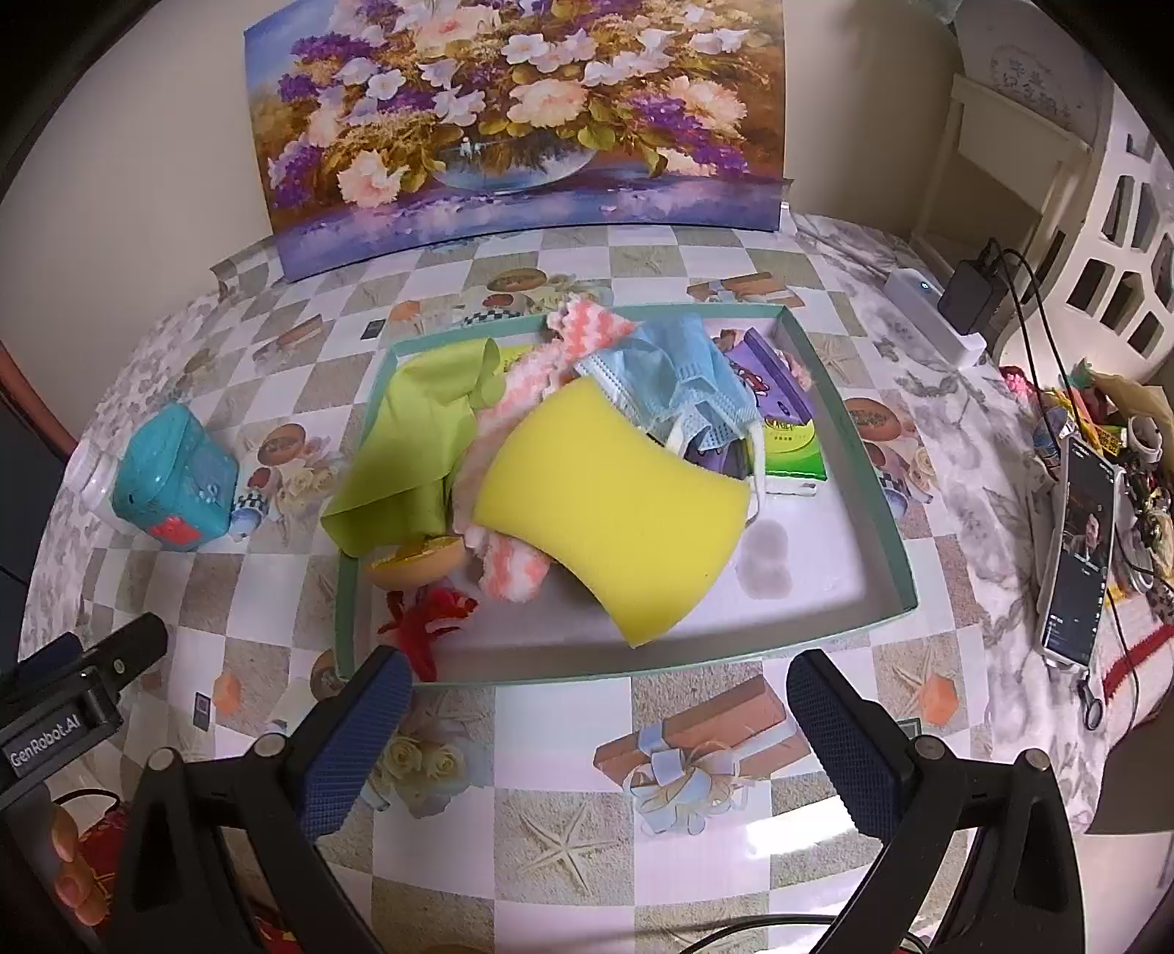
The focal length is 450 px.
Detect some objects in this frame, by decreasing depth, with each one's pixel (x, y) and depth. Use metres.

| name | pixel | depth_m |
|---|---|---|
| white power strip | [915, 293] | 0.308 |
| green cloth | [394, 490] | 0.219 |
| red toy | [408, 629] | 0.199 |
| blue face mask | [667, 377] | 0.197 |
| pink striped cloth | [513, 570] | 0.194 |
| flower painting | [434, 756] | 0.191 |
| yellow sponge | [649, 530] | 0.161 |

